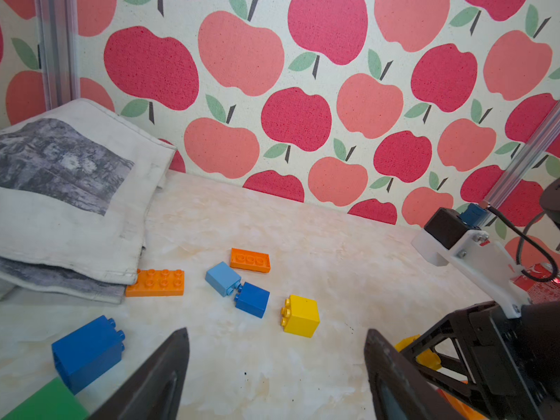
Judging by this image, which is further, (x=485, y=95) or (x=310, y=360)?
(x=485, y=95)

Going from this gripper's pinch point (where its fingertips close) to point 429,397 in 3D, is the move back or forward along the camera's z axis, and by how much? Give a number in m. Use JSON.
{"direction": "back", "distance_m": 0.033}

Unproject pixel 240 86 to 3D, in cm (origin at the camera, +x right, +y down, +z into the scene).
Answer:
(-9.1, -26.7, 53.7)

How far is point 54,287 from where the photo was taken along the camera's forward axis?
0.753ft

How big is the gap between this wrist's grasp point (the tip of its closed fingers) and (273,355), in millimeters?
216

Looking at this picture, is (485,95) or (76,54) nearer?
(76,54)

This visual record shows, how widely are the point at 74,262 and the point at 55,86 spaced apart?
41.0cm

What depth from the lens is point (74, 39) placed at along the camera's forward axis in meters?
0.443

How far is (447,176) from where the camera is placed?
751 mm

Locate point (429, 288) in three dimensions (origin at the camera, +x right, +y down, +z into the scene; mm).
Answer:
(324, 159, 517)

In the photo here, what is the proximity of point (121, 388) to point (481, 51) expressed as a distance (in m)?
0.867

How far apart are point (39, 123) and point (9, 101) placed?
5.14 inches

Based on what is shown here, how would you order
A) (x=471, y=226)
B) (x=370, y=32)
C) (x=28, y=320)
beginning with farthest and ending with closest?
(x=370, y=32) → (x=28, y=320) → (x=471, y=226)

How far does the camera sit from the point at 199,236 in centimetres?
40.2

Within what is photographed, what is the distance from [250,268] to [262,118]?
0.362 m

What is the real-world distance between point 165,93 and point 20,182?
328 mm

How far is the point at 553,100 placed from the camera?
0.680m

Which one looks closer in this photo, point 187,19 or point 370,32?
point 187,19

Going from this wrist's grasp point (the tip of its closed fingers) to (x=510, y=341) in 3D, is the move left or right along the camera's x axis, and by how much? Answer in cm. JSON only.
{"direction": "right", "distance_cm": 14.8}

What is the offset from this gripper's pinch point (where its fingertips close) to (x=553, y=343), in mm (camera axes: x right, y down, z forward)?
(160, 24, 44)

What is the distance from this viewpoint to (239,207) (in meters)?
0.525

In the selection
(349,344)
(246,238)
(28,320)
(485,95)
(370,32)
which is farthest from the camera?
(485,95)

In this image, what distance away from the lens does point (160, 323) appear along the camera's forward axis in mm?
266

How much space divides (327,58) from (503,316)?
54.9 cm

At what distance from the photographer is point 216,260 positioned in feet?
1.223

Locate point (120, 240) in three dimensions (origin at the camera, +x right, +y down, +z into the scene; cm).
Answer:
(-19.8, 3.5, 28.9)

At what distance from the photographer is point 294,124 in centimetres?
59.8
